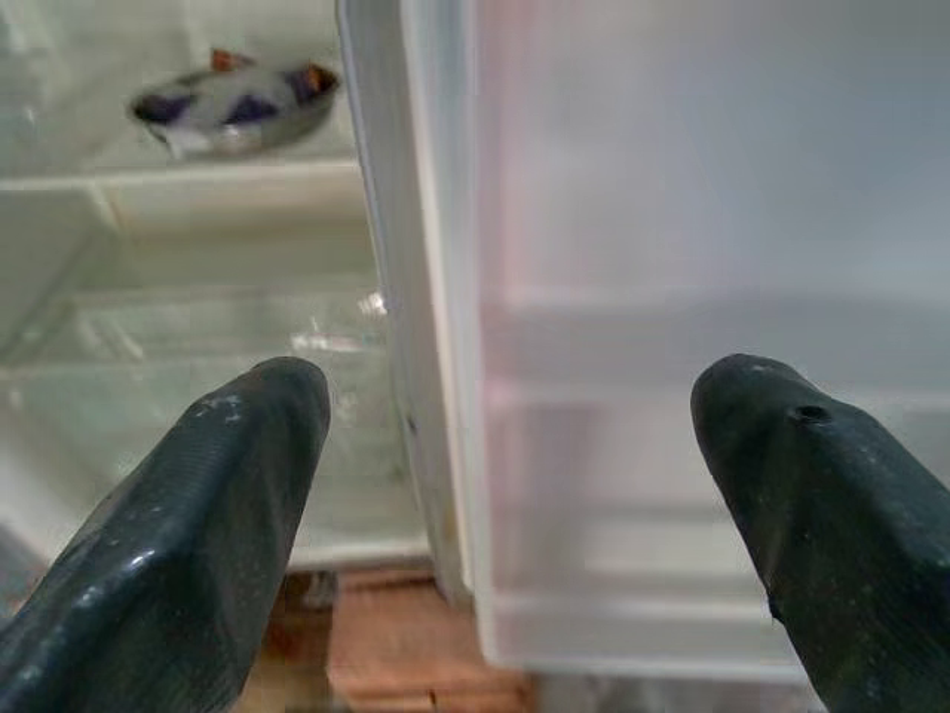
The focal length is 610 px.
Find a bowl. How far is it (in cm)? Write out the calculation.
Location: (235, 106)
Endpoints: (156, 136), (334, 74)
Apparent size = √((334 − 156)² + (136 − 74)²) = 188 px
Physical size ≈ 14.9 cm
Distance from the camera = focal length × physical size / apparent size = 610 × 14.9 / 188 = 48.3 cm
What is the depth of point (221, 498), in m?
0.063
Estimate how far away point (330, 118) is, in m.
0.464
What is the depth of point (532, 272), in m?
0.276
